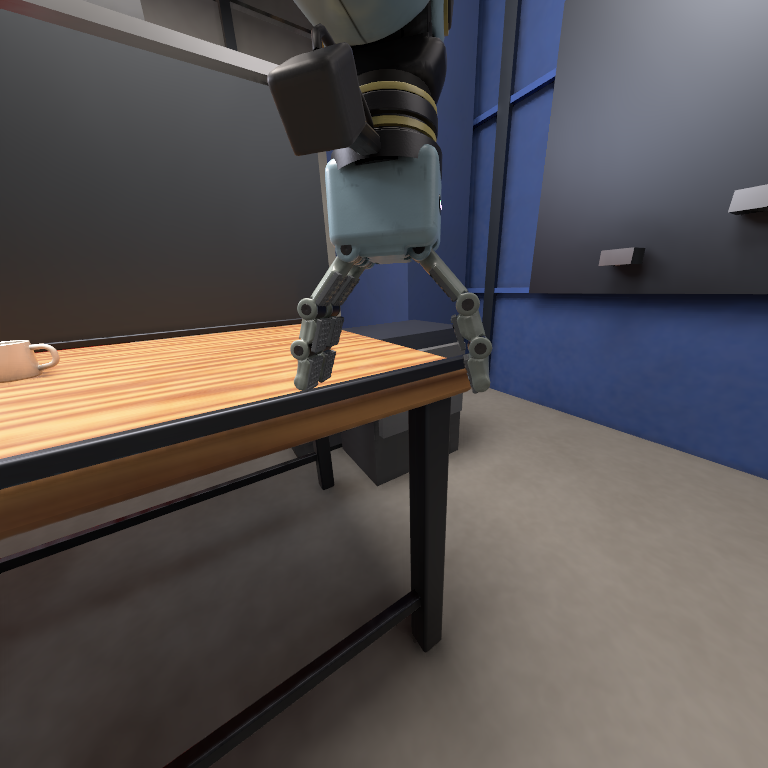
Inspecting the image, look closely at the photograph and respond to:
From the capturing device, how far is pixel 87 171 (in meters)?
0.853

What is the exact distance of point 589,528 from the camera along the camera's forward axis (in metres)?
1.198

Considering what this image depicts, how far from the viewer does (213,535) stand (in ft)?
4.092

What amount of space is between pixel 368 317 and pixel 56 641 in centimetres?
267.9

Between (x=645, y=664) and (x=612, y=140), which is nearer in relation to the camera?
(x=645, y=664)

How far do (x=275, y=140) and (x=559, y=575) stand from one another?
6.330ft

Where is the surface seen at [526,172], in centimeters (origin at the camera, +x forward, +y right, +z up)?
(208.1, 105.2, 156.1)

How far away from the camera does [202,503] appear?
1.439 metres

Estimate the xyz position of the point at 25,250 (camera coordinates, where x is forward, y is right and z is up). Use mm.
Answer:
(831, -1056, 393)

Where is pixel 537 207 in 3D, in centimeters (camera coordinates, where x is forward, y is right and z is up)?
(206.8, 112.6, 129.5)

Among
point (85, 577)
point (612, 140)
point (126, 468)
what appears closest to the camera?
point (126, 468)

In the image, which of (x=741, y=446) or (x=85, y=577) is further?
(x=741, y=446)

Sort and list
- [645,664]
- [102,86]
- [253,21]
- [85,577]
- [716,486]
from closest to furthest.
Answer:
[645,664], [102,86], [85,577], [716,486], [253,21]

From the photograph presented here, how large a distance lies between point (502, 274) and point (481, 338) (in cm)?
258.9

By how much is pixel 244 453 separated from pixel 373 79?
0.370 m

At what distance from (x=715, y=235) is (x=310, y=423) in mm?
2068

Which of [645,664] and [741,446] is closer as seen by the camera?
[645,664]

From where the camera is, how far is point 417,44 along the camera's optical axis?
0.482 feet

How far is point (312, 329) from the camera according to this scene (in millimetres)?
197

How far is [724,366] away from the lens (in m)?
1.467

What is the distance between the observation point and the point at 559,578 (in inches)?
39.58

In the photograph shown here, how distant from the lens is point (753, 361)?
1384mm

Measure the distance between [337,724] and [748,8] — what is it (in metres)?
2.887
